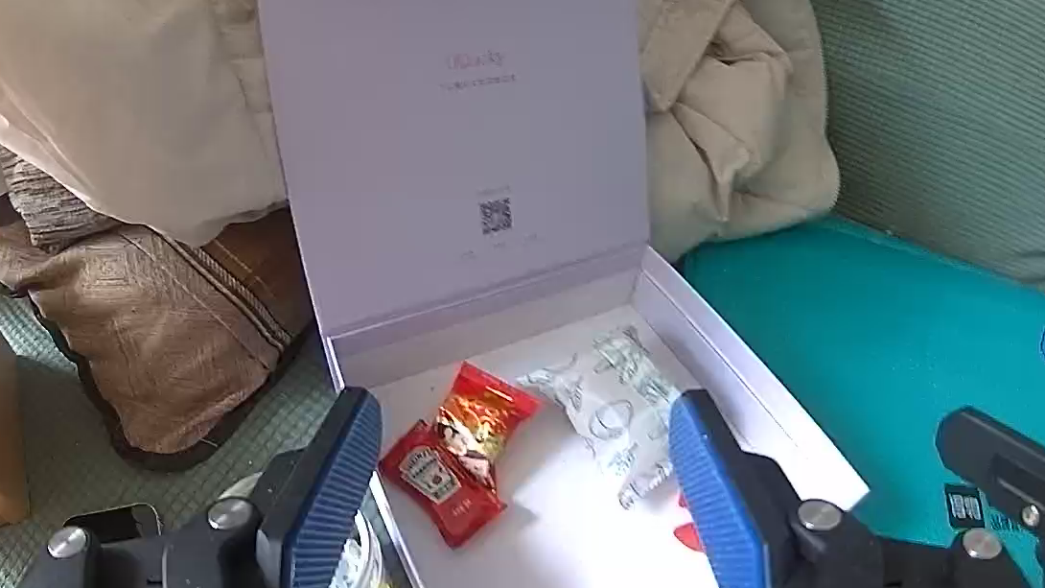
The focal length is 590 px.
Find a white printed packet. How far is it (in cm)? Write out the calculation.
Pixel: (617, 396)
Edges: (583, 437), (663, 374)
Size in pixels = sqrt((663 - 583)**2 + (437 - 374)**2) = 102 px
Actual size ~ 5.7 cm
Depth = focal length * actual size / size in pixels = 590 * 5.7 / 102 = 33.0 cm
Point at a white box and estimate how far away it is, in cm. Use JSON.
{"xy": [447, 11], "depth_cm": 30.1}
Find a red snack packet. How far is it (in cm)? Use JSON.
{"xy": [420, 465], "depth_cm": 30.3}
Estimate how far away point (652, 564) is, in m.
0.280
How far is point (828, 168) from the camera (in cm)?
49.5
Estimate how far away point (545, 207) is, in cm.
35.7
